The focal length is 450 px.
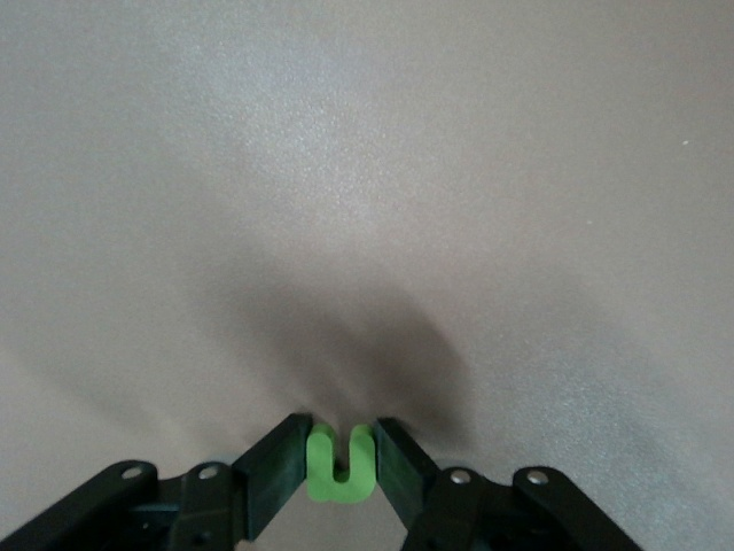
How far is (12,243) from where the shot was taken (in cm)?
15.2

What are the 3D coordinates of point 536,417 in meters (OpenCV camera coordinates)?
(0.056, 0.046, 0.150)

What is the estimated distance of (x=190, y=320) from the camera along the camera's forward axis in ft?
0.50

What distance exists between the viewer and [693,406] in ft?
0.48

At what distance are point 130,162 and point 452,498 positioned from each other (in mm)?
142

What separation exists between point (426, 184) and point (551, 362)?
0.238 feet

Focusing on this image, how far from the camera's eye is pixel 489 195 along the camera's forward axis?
0.14m

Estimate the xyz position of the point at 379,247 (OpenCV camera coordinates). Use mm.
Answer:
(3, -11, 147)

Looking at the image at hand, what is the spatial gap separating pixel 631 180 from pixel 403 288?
0.267 feet

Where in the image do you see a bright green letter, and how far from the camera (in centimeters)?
[320, 467], 14.7 centimeters

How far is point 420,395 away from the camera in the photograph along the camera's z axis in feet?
0.50

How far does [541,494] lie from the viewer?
0.10 metres

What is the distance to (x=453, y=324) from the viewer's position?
14.8 cm

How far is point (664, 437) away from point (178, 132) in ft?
0.63

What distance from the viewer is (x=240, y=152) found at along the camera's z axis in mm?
146
